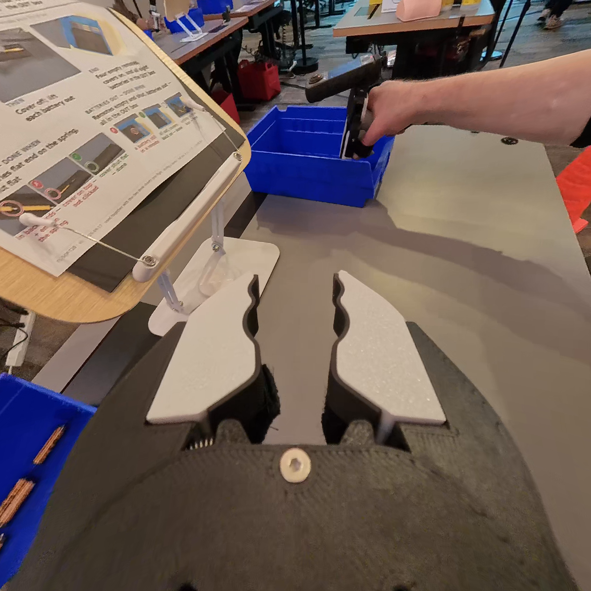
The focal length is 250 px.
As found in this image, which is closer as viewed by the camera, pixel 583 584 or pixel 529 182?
pixel 583 584

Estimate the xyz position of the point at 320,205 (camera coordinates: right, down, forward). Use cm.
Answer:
(5.4, -19.3, 53.3)

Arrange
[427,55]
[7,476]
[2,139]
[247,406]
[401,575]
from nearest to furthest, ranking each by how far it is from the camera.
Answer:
1. [401,575]
2. [247,406]
3. [2,139]
4. [7,476]
5. [427,55]

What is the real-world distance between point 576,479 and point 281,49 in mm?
4847

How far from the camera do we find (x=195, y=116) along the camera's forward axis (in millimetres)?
327

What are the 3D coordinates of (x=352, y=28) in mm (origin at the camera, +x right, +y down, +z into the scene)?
(301, -1414, 1313)

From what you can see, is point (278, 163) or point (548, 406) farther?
point (278, 163)

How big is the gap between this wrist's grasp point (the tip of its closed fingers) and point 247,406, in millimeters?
84

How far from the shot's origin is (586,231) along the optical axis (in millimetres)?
1331

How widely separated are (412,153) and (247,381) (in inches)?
27.91

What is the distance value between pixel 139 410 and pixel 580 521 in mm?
389

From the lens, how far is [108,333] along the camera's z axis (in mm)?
411

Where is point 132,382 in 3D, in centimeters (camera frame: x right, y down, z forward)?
(-4.6, 2.4, 7.0)

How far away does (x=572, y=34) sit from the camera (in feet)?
9.712

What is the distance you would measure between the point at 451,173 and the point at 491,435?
0.636 metres

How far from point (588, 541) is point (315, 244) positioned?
0.458 m

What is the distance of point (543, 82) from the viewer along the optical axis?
0.934 feet

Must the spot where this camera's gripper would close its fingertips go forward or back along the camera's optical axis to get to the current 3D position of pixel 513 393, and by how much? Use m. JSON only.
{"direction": "forward", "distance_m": 0.150}

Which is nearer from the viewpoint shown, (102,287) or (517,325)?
(102,287)

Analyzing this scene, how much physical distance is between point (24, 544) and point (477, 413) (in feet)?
1.514

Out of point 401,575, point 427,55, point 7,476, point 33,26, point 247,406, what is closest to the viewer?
point 401,575

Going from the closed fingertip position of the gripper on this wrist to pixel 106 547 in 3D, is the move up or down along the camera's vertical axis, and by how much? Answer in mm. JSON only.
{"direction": "down", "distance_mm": 50}

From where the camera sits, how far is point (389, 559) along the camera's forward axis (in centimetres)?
3.8

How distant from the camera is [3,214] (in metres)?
0.197

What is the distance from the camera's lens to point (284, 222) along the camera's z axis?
516 millimetres

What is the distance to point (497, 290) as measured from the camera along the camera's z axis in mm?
370

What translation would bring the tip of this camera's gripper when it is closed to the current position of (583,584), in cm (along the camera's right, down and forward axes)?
(24.2, 25.3, 6.6)
